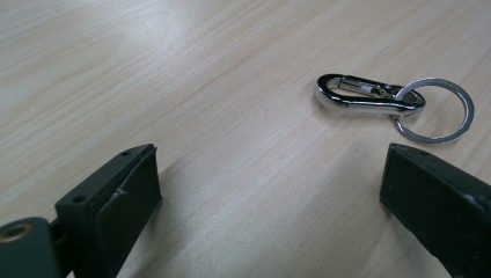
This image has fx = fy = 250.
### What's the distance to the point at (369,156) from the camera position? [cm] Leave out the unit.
10.8

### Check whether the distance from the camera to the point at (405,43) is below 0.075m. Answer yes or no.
No

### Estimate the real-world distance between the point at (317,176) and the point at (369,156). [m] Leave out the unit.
0.026

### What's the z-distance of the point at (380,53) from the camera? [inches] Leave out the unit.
5.4

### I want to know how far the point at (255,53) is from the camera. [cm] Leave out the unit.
13.5

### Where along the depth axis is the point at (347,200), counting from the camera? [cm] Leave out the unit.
10.0

